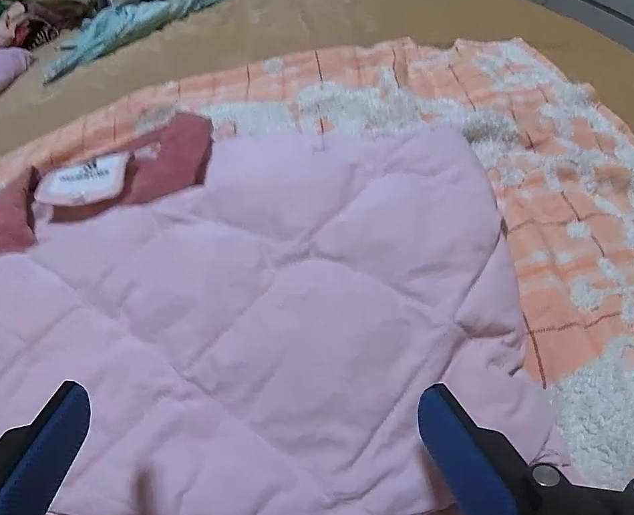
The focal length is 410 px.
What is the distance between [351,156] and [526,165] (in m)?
0.14

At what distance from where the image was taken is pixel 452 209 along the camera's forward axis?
0.596 feet

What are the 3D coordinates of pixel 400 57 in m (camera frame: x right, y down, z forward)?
(0.097, -0.216, 0.402)

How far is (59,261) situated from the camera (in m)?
0.20

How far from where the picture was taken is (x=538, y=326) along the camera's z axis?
183 millimetres

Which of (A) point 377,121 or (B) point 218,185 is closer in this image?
(B) point 218,185

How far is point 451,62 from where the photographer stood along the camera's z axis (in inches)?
15.82

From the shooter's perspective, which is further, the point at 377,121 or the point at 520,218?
the point at 377,121

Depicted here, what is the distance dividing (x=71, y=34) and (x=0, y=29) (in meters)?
0.51

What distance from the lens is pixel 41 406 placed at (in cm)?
13.9

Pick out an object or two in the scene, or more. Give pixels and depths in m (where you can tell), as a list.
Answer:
- jacket (257, 270): 0.177 m
- blanket (624, 236)

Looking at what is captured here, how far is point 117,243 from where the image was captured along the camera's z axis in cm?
20.6

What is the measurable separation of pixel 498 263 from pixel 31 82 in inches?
46.04

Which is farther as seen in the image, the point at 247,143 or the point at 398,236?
the point at 247,143

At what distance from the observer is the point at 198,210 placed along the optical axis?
21.2 centimetres

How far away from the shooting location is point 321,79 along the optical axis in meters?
0.39

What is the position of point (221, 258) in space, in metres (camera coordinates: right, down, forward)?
(-0.044, 0.001, 0.185)

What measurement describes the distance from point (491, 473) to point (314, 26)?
65.8 centimetres
